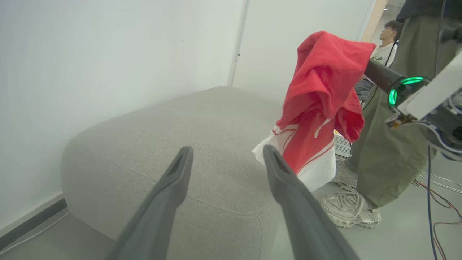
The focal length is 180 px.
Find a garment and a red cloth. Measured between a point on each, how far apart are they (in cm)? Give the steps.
Garment: pixel (387, 161), depth ≈ 68.6 cm
Red cloth: pixel (321, 98), depth ≈ 16.9 cm
Difference in the image plane ≈ 55.6 cm
Depth difference = 68.6 - 16.9 = 51.7 cm
Distance = √(difference in the image plane² + depth difference²) = √(55.6² + 51.7²) = 75.9 cm
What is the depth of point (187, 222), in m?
0.329
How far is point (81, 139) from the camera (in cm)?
42.4
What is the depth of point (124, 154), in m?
0.395
